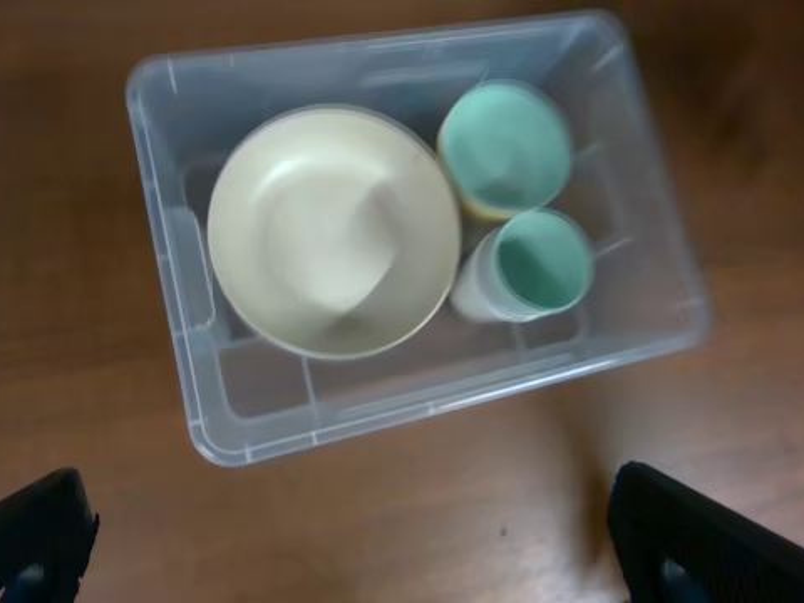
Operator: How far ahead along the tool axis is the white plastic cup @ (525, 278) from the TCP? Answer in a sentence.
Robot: Projected onto the approach axis, the distance from the fingertips to the white plastic cup @ (525, 278) comes to 35.2 centimeters.
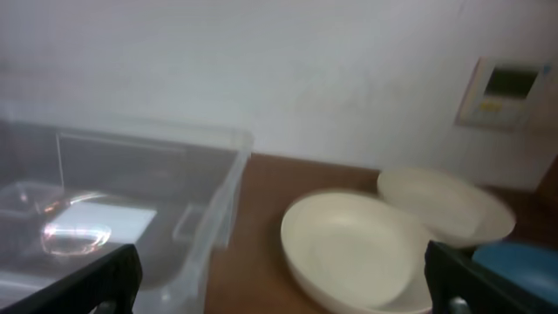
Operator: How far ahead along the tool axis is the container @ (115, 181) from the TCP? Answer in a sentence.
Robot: Projected onto the approach axis, the distance from the fingertips to the container @ (115, 181) comes to 30.3 centimeters.
